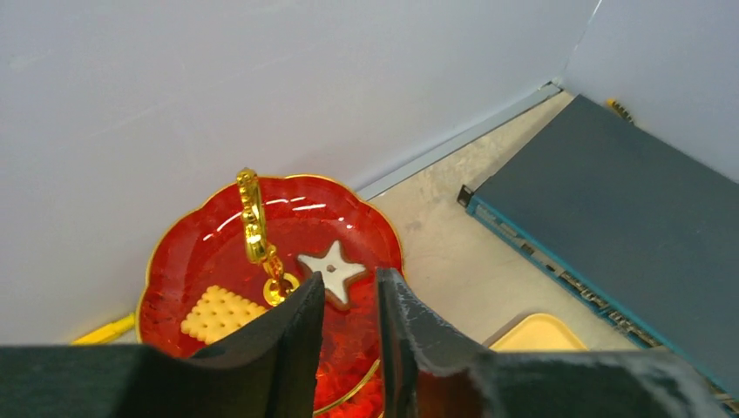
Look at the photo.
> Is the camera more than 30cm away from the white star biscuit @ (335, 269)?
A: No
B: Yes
A
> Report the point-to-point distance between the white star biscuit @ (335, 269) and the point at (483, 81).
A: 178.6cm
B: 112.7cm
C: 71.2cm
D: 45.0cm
D
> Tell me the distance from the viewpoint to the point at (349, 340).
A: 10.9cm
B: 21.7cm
B
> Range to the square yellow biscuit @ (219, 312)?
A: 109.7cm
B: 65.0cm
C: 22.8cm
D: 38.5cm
C
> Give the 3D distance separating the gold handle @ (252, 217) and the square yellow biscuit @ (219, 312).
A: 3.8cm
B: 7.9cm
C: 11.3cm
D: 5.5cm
B
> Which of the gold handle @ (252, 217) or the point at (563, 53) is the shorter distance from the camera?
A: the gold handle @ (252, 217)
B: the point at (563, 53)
A
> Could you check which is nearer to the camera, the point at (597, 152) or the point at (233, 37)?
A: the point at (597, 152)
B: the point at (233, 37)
B
